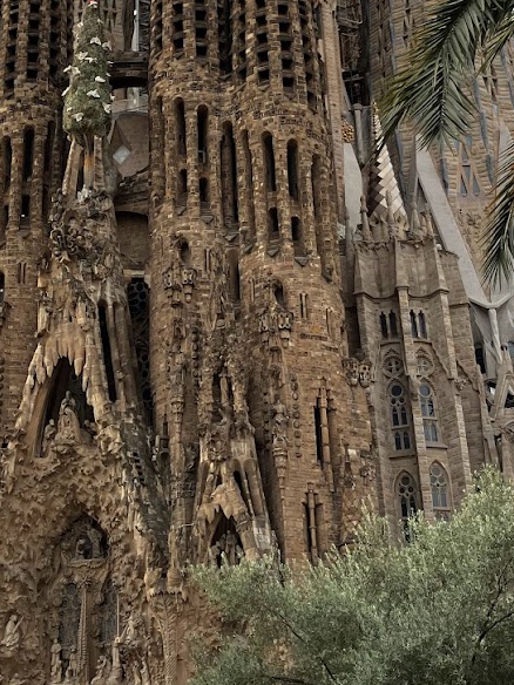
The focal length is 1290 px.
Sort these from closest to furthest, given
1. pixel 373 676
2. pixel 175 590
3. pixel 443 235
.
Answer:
1. pixel 373 676
2. pixel 175 590
3. pixel 443 235

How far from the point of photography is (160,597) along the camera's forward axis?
34.5m

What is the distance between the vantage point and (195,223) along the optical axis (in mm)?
39523

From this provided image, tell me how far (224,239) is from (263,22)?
8042 millimetres

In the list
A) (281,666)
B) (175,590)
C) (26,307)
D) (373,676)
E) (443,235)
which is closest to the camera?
(373,676)

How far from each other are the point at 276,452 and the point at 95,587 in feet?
22.4

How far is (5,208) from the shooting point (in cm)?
4251

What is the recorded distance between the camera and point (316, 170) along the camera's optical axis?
41.0 meters

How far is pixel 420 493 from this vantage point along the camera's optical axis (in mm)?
41642

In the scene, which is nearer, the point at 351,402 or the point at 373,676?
the point at 373,676

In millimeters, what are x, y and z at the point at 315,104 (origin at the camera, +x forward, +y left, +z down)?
(41777, -1910, -7764)

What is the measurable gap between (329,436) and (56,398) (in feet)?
27.4

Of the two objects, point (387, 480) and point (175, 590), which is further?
point (387, 480)

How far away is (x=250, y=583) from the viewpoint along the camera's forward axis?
907 inches

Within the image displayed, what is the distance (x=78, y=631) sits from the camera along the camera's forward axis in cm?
3731

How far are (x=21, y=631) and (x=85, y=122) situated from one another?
15843mm

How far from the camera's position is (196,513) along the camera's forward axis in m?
34.9

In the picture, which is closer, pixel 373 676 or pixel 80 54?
pixel 373 676

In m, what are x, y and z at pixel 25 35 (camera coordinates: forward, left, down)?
(44.75, 8.26, -10.94)

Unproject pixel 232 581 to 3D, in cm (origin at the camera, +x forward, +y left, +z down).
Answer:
(2356, 45, 424)

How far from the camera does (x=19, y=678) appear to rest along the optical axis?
121 feet

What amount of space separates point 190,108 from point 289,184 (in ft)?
14.4

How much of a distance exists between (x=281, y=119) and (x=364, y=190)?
10062mm
